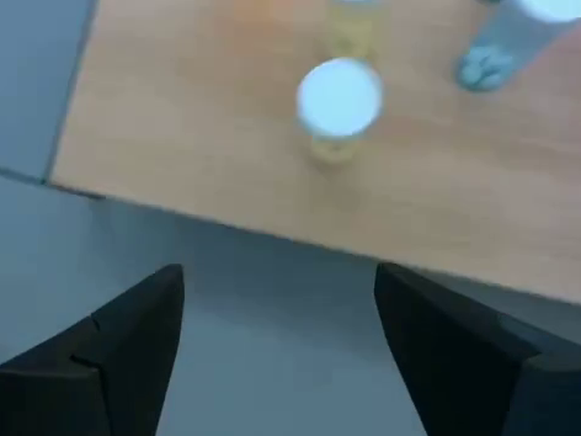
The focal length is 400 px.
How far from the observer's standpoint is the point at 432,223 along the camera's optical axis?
7.67 inches

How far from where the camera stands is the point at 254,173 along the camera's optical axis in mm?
200

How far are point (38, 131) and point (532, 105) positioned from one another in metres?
0.287

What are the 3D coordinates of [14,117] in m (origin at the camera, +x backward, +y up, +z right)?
(-0.256, 0.069, -0.189)

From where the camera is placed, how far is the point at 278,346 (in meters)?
0.243

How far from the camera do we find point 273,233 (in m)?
0.200

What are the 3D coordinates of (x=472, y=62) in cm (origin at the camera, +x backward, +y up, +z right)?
(-19.2, 7.1, 8.3)

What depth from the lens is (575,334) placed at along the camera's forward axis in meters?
0.241

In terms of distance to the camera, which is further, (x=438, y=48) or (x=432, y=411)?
(x=438, y=48)

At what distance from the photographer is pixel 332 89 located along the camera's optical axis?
136 millimetres

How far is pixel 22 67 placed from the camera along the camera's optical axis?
10.21 inches

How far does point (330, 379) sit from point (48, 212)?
8.23 inches

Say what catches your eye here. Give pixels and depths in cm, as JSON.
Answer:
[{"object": "yellowish bottle", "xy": [340, 102], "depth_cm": 13.5}]

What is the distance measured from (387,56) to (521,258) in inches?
4.44

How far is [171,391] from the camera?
240mm

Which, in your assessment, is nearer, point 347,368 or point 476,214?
point 476,214

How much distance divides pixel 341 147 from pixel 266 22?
80 mm

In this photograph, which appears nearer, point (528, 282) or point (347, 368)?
point (528, 282)
